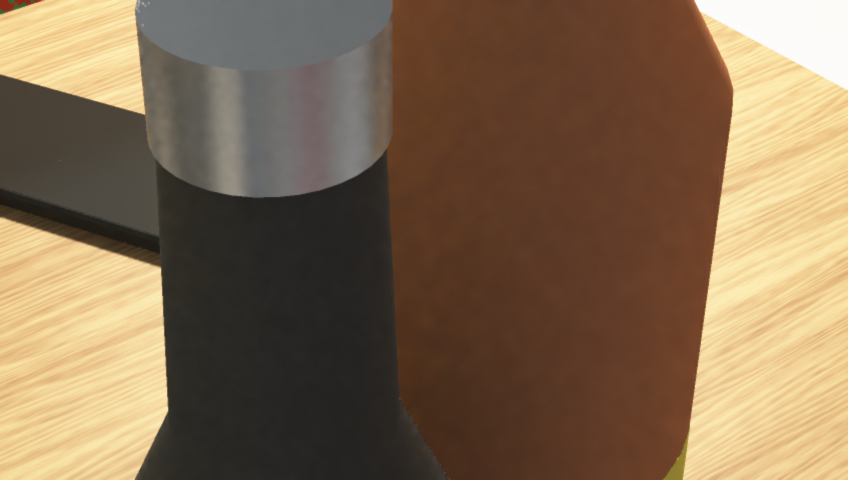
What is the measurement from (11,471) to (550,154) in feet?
1.098

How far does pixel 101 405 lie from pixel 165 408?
2.2 cm

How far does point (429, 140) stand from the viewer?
0.287m

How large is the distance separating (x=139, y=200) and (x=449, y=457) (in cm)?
38.1

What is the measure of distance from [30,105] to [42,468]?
0.216 m

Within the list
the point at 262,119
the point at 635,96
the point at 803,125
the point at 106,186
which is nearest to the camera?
the point at 262,119

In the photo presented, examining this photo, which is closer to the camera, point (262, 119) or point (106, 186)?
point (262, 119)

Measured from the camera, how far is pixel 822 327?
2.077 feet

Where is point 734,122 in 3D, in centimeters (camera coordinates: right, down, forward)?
(13.4, -5.1, 74.5)

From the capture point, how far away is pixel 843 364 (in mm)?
616

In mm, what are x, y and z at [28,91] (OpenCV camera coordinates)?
(-170, -64, 744)

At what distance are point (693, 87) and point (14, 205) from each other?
43.7 centimetres

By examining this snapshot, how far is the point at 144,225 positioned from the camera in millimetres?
666

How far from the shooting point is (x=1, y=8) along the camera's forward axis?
113.2 cm

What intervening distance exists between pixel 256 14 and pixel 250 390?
0.048m

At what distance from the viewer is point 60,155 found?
0.705 meters

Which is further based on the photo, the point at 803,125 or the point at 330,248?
the point at 803,125

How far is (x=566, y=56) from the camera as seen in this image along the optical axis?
11.20 inches

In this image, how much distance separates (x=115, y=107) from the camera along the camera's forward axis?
735 mm

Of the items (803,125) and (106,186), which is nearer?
(106,186)

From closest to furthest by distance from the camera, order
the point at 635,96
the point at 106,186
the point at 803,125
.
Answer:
1. the point at 635,96
2. the point at 106,186
3. the point at 803,125

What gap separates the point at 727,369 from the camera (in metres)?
0.613

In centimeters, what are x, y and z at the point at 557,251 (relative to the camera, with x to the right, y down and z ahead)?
(2.3, 0.2, 29.3)
